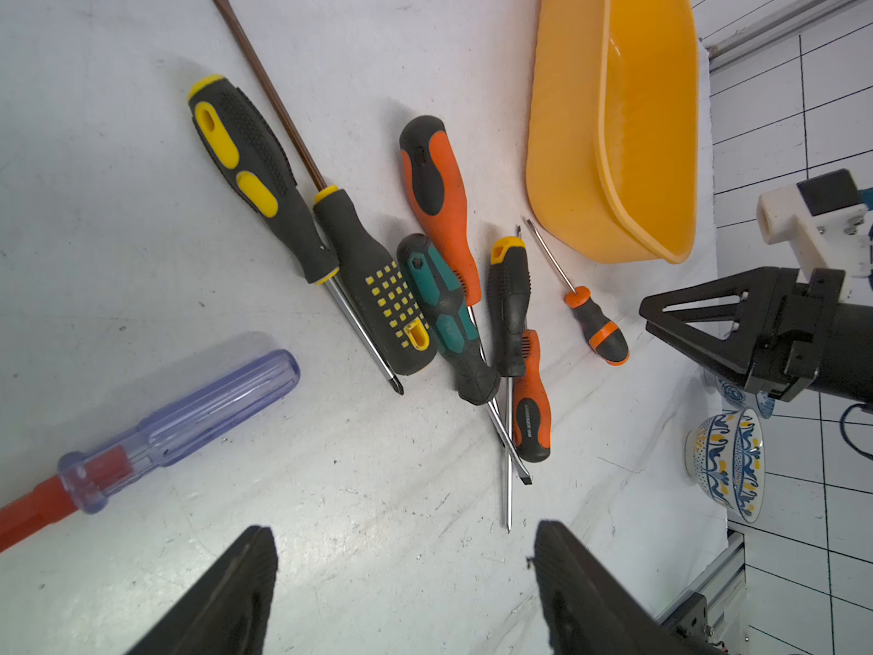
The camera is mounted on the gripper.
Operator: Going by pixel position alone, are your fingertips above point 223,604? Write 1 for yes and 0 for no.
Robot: 1.
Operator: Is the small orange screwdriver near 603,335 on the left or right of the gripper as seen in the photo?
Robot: Easy: right.
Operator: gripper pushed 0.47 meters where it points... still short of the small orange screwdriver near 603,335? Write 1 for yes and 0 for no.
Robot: 0
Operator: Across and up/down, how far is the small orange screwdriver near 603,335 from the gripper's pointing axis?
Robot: It's 0.176 meters right and 0.054 meters down in the gripper's frame.
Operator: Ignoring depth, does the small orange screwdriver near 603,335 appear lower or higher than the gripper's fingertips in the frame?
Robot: The small orange screwdriver near 603,335 is higher in the frame.
